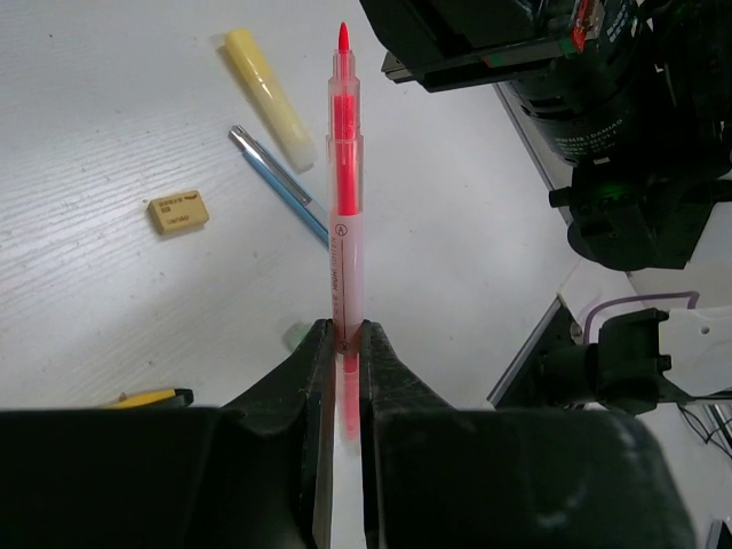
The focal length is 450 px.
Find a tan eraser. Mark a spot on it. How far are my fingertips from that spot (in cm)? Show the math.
Where the fingertips would meet: pixel (351, 329), depth ~ 14.9 cm
Tan eraser: pixel (177, 212), depth ~ 29.6 cm
Forward = object depth - fingertip depth = 29.6 - 14.9 = 14.7 cm
Right of the fingertips ~ -12.1 cm
Down from the fingertips ~ -6.2 cm
Distance = sqrt(forward**2 + right**2 + down**2) = sqrt(14.7**2 + (-12.1)**2 + (-6.2)**2) = 20.0 cm
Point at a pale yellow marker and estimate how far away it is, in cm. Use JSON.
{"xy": [269, 97], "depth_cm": 36.0}
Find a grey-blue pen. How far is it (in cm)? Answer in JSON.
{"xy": [278, 187], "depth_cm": 35.7}
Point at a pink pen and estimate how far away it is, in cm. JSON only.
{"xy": [345, 206], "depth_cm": 12.5}
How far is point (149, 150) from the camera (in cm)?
30.5
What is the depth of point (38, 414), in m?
0.035
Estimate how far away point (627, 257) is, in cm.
24.4
